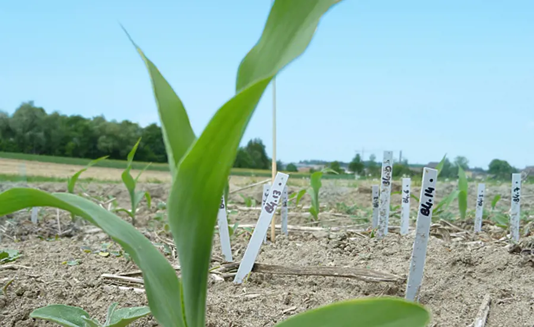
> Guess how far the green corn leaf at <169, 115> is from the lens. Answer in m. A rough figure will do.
Looks like 0.42 meters.
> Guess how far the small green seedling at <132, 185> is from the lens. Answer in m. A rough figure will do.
Looks like 1.01 meters.
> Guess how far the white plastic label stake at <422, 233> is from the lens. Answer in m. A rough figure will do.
Looks like 0.59 meters.
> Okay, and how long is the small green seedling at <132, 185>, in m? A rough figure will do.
Around 0.14 meters, longest side.
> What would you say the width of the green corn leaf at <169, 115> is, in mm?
Close to 17 millimeters.
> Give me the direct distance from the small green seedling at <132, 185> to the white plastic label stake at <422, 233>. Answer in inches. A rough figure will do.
Somewhere around 21 inches.
